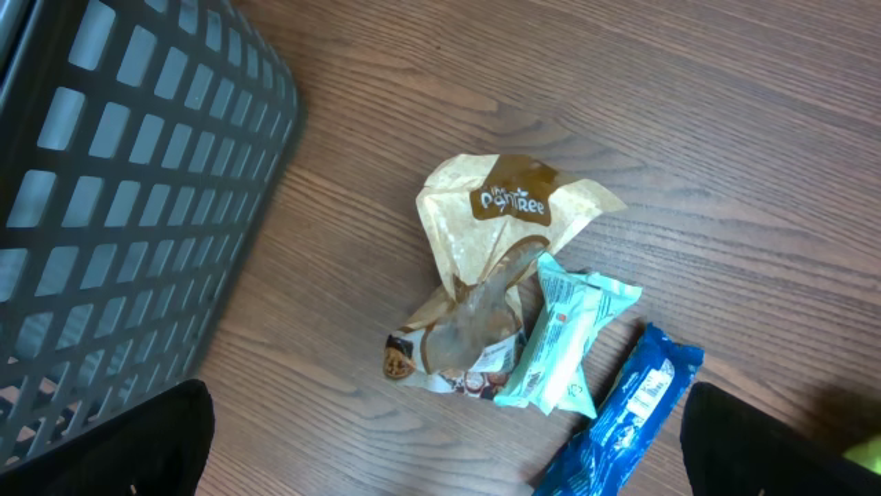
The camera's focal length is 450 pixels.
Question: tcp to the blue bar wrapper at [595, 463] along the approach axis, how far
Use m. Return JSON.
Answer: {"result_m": 0.163}

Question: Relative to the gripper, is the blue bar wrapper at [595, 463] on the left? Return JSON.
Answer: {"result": false}

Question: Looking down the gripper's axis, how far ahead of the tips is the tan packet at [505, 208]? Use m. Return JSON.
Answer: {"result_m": 0.223}

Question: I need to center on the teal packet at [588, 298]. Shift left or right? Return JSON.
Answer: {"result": "right"}

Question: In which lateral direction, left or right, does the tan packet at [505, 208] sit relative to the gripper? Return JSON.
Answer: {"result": "right"}

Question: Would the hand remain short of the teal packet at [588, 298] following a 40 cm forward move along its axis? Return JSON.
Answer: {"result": false}

